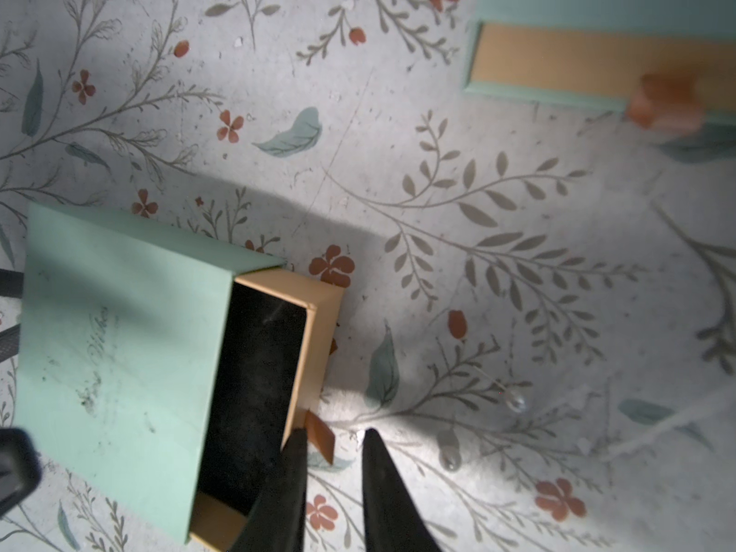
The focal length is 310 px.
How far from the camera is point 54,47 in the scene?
13.3 centimetres

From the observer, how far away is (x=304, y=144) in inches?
4.52

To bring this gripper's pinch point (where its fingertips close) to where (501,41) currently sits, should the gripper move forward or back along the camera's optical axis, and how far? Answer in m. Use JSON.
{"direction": "back", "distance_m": 0.020}

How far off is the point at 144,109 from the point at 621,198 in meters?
0.182

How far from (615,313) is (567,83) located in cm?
6.4

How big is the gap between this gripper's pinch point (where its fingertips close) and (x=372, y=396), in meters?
0.027

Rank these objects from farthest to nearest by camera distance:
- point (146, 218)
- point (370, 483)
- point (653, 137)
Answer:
point (146, 218) → point (653, 137) → point (370, 483)

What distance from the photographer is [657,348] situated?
0.102 m

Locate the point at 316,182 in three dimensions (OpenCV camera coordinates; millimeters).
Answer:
(-20, -33, 115)

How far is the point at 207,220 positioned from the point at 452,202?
0.099 meters

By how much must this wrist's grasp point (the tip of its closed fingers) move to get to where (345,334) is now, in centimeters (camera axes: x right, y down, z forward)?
(0.0, -2.8, 2.4)

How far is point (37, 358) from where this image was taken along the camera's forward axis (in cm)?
10.2

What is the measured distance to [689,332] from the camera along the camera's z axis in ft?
0.328

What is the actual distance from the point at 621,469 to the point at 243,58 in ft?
0.616

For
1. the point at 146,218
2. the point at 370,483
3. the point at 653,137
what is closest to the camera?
the point at 370,483

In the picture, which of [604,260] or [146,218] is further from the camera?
[146,218]

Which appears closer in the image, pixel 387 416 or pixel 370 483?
pixel 370 483

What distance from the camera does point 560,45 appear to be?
2.86 inches

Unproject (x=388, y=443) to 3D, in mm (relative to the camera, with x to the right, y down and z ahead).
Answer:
(7, 59, 120)

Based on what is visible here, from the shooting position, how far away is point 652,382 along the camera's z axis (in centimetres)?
10.3

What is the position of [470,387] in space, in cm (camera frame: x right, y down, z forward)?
(3.5, 3.6, 11.3)

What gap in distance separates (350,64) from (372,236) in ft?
0.188

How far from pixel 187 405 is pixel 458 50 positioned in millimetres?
135

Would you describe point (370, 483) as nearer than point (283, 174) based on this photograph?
Yes

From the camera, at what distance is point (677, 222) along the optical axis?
0.098m

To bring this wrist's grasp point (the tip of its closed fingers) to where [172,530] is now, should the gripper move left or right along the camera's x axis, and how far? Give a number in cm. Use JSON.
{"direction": "left", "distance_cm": 5.5}

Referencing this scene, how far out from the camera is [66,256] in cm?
9.4
